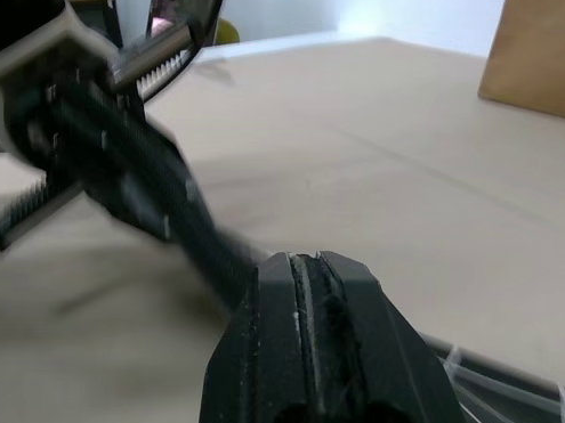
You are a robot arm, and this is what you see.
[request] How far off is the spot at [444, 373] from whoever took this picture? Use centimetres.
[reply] Around 6.3 centimetres.
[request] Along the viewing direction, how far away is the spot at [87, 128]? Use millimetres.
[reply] Around 158 millimetres.
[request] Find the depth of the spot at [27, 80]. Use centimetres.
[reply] Around 17.0 centimetres.
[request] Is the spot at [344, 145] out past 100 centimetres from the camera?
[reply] No.
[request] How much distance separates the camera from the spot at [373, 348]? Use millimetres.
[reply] Around 63 millimetres.
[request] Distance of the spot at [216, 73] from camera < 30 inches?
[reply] Yes.
